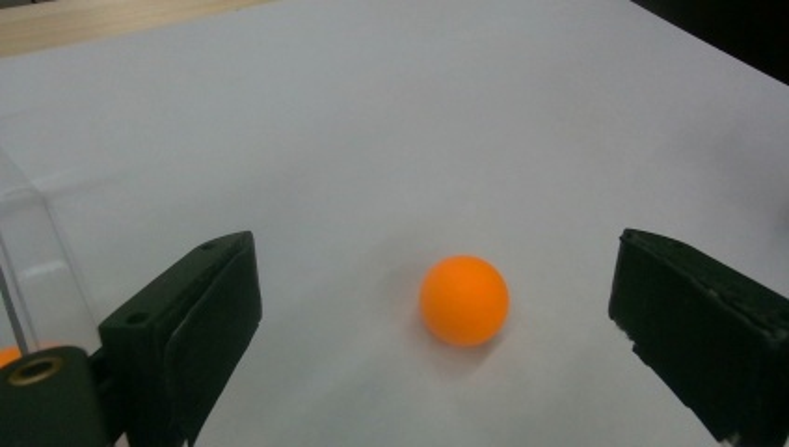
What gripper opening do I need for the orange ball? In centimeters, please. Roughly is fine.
~4 cm
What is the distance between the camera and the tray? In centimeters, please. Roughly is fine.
~18 cm
